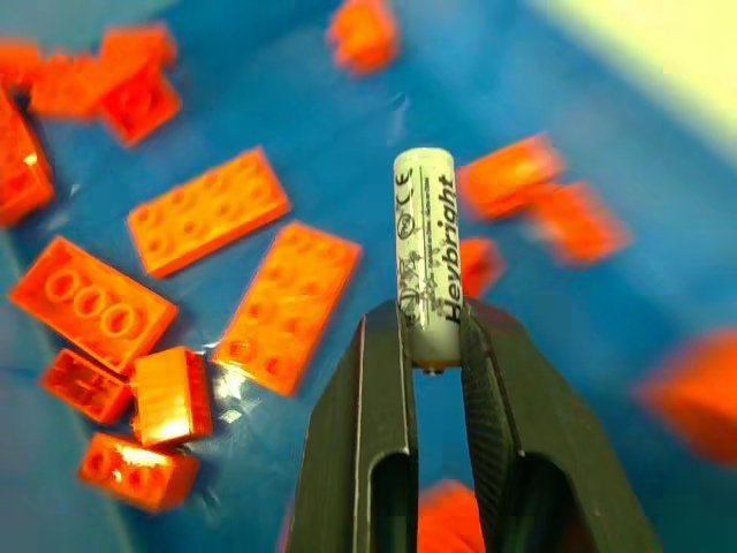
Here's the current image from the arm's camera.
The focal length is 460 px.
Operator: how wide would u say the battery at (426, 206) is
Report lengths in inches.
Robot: approx. 0.6 in
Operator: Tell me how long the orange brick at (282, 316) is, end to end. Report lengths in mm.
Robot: approx. 60 mm
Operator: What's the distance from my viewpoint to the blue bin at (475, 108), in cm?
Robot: approx. 20.0 cm
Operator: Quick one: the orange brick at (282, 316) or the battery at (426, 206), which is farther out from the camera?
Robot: the orange brick
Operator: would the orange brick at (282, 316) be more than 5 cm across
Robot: no
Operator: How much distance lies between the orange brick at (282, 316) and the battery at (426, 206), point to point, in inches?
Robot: approx. 3.1 in
